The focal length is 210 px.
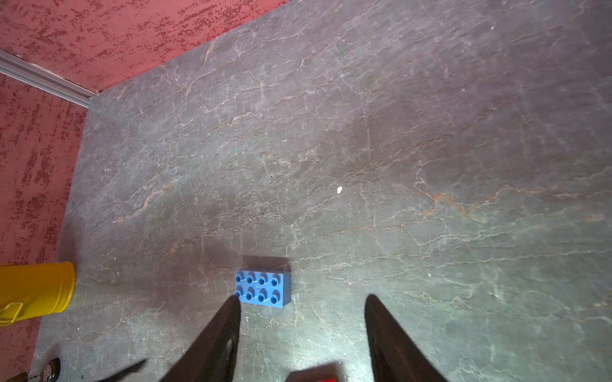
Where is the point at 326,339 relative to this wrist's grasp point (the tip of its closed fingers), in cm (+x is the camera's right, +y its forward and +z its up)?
(2.4, 12.2, -9.4)

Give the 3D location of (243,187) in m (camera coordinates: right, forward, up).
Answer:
(-0.082, 0.297, 0.000)

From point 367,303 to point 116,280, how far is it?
18.34 inches

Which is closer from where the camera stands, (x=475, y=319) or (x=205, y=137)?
(x=475, y=319)

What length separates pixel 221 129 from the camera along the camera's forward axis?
336mm

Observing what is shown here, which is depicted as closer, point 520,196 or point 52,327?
point 520,196

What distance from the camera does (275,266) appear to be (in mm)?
256

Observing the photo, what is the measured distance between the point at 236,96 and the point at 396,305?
33.0cm

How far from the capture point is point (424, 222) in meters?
0.20

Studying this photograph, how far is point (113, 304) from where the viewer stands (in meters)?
0.37

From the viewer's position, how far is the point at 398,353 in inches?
2.51

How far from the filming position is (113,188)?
432mm

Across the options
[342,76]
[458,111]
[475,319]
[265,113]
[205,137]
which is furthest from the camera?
[205,137]

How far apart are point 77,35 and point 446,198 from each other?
667mm

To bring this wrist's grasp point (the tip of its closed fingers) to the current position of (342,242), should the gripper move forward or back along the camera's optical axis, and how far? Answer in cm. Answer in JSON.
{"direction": "forward", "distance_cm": 13.3}

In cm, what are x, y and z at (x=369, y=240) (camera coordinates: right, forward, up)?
(6.8, 21.8, -5.1)

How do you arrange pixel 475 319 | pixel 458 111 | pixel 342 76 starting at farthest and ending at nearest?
1. pixel 342 76
2. pixel 458 111
3. pixel 475 319

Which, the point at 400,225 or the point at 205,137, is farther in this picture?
the point at 205,137

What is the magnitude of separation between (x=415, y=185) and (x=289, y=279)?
16.2 centimetres

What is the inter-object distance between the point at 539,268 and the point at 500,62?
0.17 m

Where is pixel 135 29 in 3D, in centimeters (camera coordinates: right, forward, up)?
(-30.8, 39.4, 27.0)

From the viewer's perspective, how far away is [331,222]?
237 mm

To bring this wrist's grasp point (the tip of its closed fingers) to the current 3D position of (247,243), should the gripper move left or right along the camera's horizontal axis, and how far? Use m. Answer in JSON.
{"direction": "left", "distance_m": 0.071}

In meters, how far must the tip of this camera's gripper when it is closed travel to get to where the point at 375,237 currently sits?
0.14

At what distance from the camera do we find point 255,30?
1.130 ft

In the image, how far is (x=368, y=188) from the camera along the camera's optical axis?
0.23m

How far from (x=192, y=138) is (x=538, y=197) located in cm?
42.8
